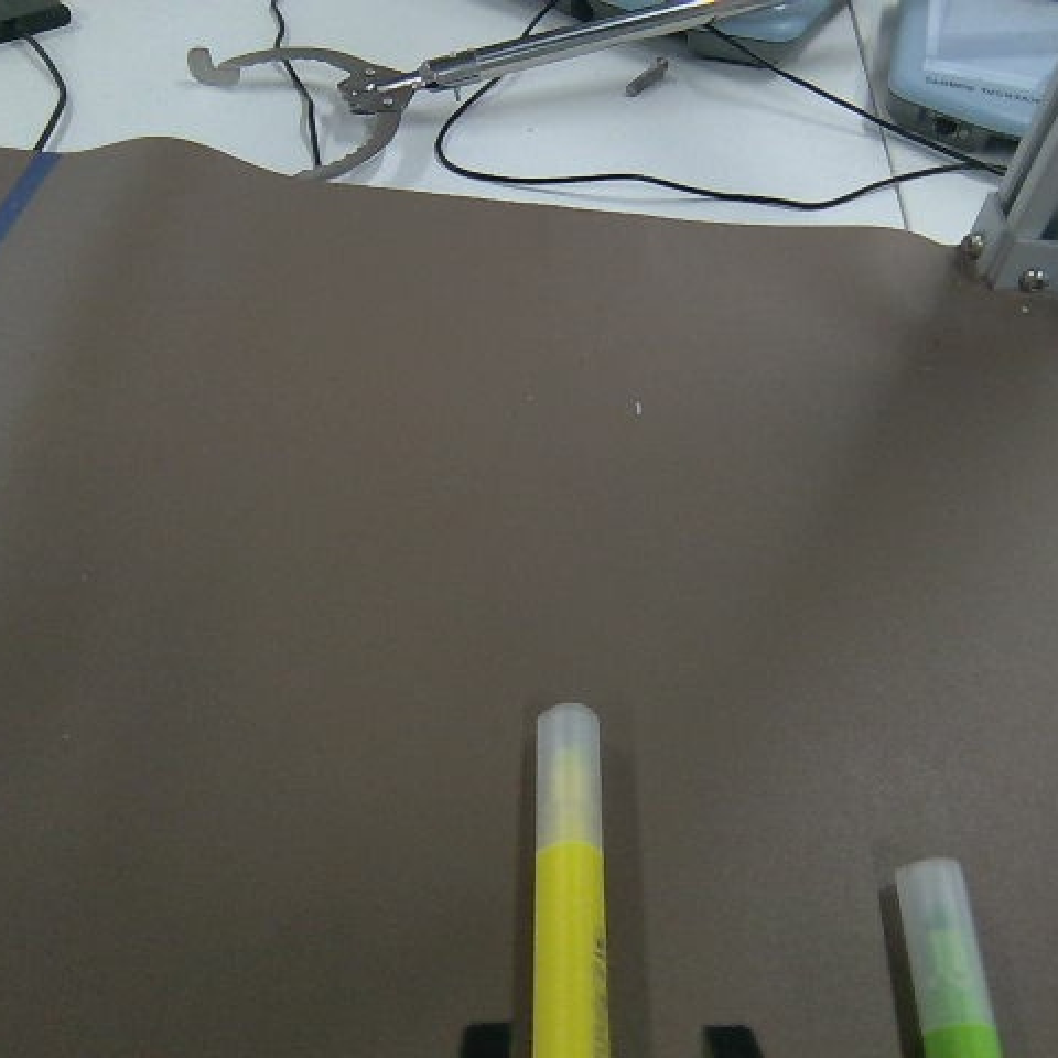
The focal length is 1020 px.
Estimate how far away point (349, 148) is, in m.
0.62
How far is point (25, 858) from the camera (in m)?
0.23
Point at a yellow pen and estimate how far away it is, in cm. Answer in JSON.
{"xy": [569, 887], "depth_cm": 23.4}
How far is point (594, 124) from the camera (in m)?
0.66
